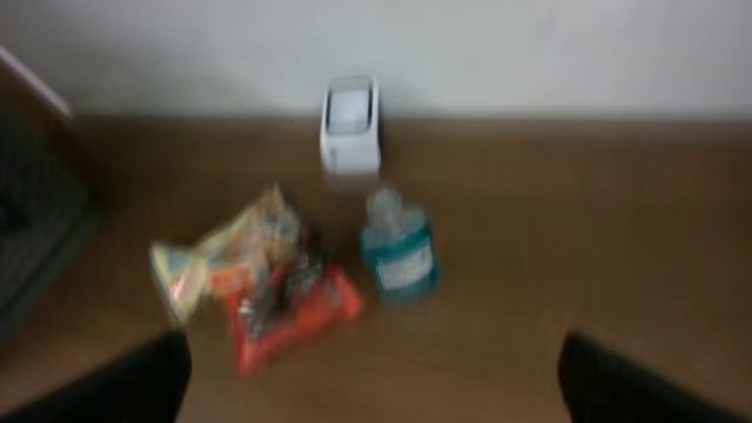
Could you estimate how far the red snack packet is from the camera?
45.5 cm
Left/right offset of the red snack packet with respect to the end effector?
left: 4.9 cm
